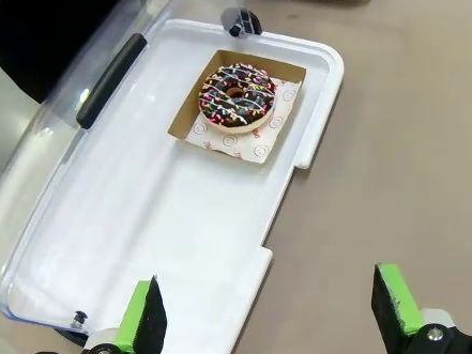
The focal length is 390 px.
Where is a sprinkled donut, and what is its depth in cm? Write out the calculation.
Pixel: (239, 93)
Endpoints: (202, 85), (271, 111)
Size in pixels = sqrt((271 - 202)^2 + (111 - 85)^2) = 74 px
True size ≈ 9.3 cm
Depth = focal length * true size / size in pixels = 390 * 9.3 / 74 = 49.0 cm
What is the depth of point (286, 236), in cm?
41.6
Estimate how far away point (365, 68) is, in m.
0.502
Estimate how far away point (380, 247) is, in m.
0.396
